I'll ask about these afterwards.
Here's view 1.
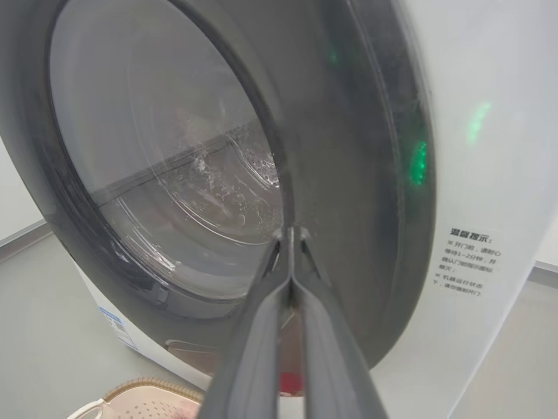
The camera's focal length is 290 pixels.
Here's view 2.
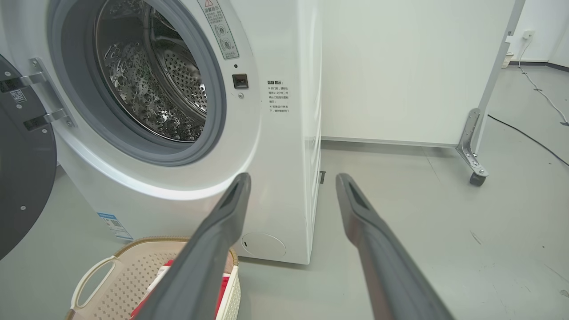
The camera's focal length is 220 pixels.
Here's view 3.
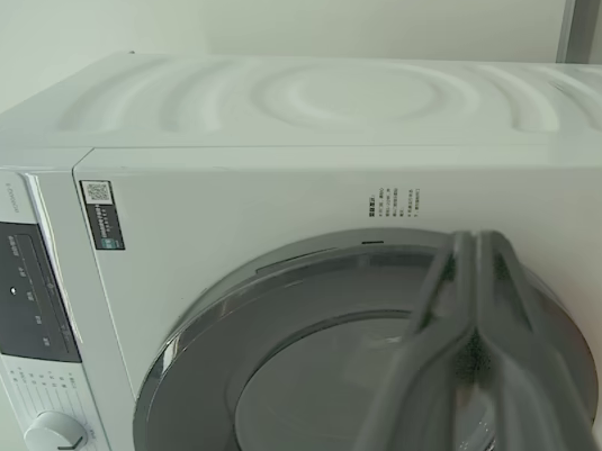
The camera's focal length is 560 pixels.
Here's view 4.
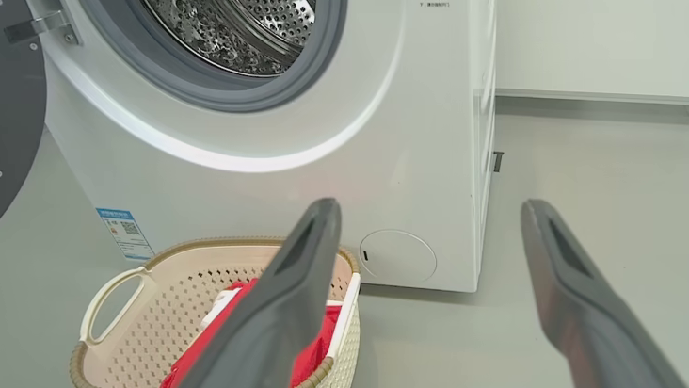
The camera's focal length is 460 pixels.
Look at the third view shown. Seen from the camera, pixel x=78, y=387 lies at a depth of 47cm.
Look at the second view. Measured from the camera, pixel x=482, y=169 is 73cm away.
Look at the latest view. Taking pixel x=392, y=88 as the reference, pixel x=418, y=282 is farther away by 17cm.
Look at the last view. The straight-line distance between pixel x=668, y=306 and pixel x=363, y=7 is 55cm.
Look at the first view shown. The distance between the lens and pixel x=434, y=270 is 17cm.
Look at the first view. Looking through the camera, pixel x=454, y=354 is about 20cm away.
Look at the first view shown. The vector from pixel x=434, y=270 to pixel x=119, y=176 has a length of 33cm.
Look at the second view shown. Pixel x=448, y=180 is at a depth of 78cm.
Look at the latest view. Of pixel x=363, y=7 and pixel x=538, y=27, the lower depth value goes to pixel x=363, y=7.
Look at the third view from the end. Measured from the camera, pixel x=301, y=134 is 32cm away.
